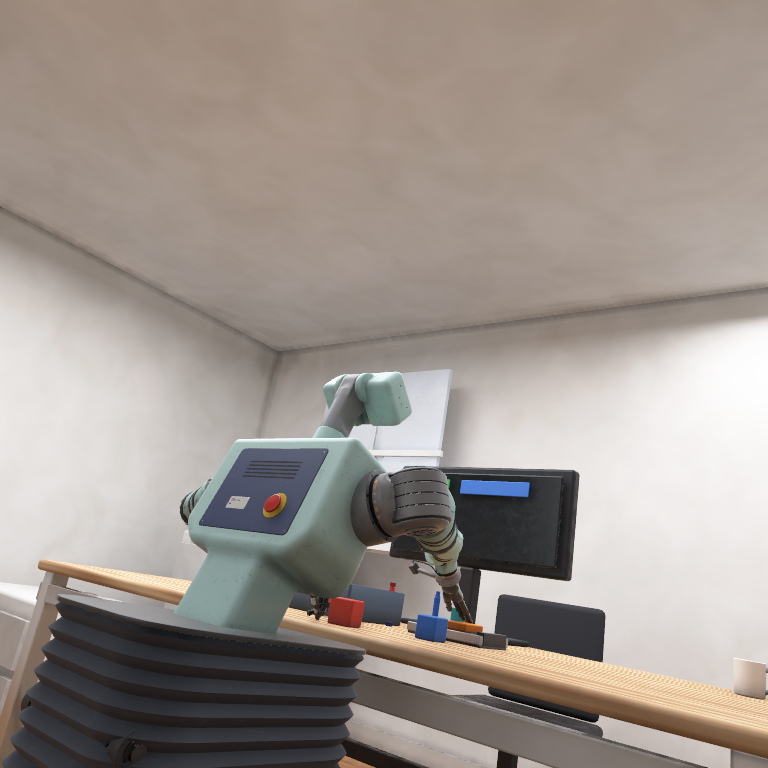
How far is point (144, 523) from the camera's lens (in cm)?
446.8

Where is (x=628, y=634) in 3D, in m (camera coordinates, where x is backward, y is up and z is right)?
(-3.128, -1.198, 1.170)

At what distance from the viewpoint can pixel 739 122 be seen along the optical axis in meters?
2.299

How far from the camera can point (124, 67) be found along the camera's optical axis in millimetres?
2563

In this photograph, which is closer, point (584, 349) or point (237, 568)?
point (237, 568)

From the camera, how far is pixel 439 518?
1049 mm

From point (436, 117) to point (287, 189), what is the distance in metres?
0.938

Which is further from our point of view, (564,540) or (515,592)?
(515,592)

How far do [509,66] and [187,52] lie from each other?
1184mm

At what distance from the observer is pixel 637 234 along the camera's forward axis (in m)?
3.043

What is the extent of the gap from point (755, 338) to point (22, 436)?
4.075 metres

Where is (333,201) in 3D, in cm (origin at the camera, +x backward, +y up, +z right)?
(-321.2, 89.7, -24.8)

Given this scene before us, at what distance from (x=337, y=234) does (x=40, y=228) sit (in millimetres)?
1951

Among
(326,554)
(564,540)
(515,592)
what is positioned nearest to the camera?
(326,554)

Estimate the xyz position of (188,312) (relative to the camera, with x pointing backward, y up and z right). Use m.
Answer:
(-4.844, 0.530, -1.448)

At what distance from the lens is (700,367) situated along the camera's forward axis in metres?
3.351

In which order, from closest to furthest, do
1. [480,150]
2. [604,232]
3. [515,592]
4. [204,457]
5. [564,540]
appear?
1. [564,540]
2. [480,150]
3. [604,232]
4. [515,592]
5. [204,457]

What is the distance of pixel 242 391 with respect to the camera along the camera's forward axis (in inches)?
204.55

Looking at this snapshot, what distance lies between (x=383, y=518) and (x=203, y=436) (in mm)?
4063

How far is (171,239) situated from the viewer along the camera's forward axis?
3.895 metres

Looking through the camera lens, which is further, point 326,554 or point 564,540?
point 564,540

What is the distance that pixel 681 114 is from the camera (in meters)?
2.310

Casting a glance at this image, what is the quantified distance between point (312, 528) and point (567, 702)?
496 mm
